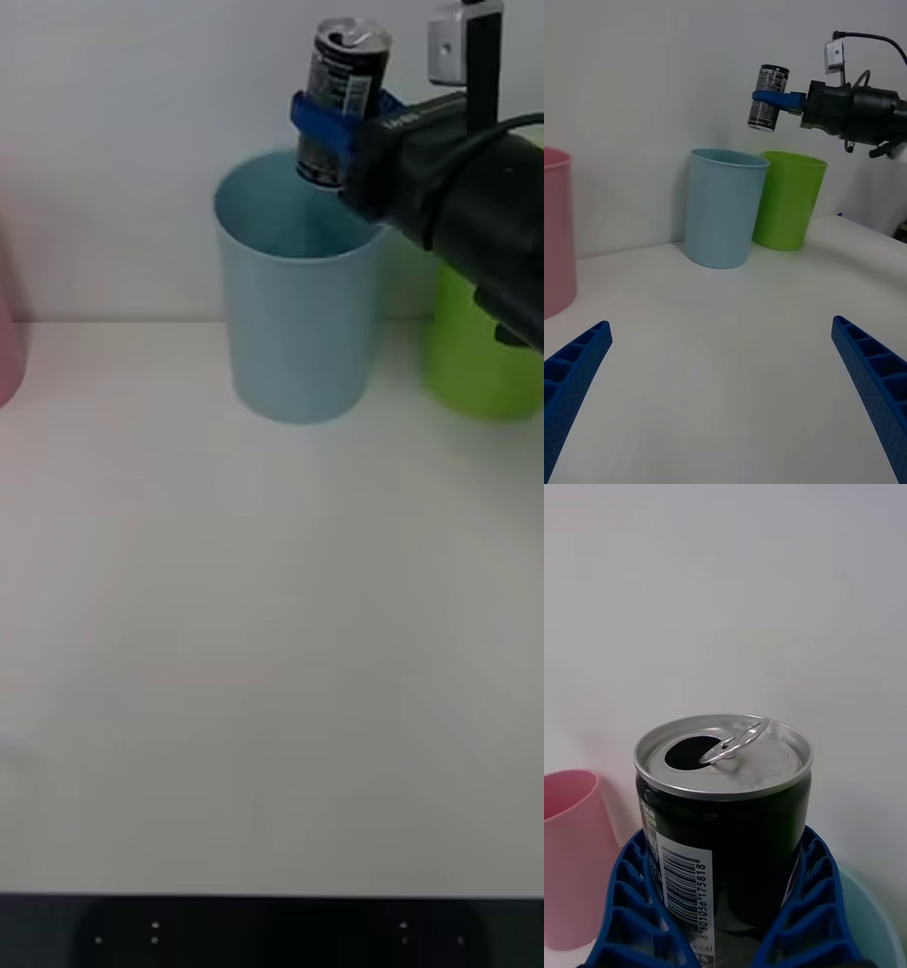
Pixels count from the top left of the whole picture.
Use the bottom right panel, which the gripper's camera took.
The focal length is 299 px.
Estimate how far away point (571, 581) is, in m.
0.332
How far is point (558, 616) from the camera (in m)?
0.377
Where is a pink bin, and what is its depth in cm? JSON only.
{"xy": [570, 854], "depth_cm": 40.3}
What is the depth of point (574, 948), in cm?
44.0
